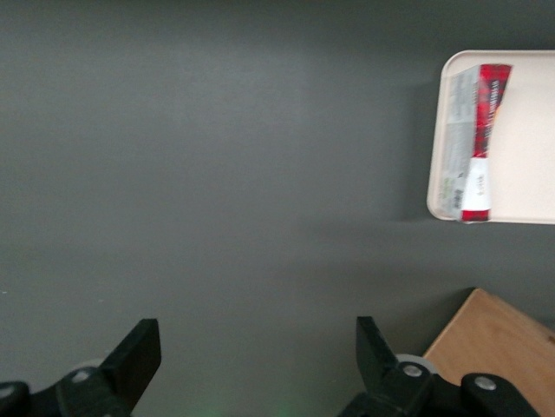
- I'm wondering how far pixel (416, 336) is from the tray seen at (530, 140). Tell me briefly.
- approx 387 mm
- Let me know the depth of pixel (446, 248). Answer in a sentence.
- The depth is 586 mm.
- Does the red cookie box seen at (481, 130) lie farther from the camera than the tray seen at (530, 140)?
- no
